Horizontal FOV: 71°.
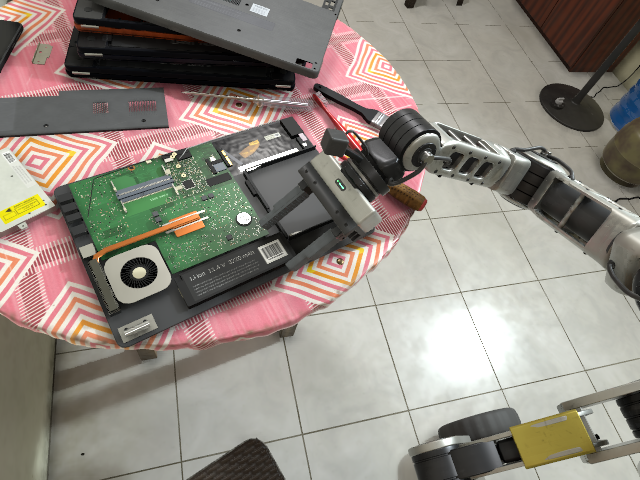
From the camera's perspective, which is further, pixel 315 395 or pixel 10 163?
pixel 315 395

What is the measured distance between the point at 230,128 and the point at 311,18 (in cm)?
25.4

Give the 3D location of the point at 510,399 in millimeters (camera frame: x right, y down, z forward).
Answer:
(569, 476, 1340)

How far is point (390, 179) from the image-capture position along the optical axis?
0.550m

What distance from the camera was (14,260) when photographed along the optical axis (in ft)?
1.828

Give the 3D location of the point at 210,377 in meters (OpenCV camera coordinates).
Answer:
(-0.298, 0.374, 1.220)

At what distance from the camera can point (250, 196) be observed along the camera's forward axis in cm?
65.9

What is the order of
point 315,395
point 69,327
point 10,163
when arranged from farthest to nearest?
1. point 315,395
2. point 10,163
3. point 69,327

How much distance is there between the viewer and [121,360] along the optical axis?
1.202 m

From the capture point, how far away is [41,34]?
776 millimetres

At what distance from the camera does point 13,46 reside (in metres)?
0.742

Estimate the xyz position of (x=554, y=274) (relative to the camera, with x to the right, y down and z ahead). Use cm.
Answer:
(84.7, 12.5, 162.2)

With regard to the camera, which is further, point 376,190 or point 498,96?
point 498,96

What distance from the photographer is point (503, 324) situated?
1473mm

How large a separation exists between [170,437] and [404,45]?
1.981m

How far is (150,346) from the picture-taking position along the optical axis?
0.536 meters

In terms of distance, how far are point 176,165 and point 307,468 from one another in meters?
0.864

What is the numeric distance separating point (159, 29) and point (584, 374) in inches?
59.67

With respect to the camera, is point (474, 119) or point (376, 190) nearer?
point (376, 190)

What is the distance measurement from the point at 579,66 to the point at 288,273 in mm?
2402

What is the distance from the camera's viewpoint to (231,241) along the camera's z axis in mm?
610

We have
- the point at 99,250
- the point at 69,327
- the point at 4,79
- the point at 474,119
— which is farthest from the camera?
the point at 474,119

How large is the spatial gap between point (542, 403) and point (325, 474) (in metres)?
0.696
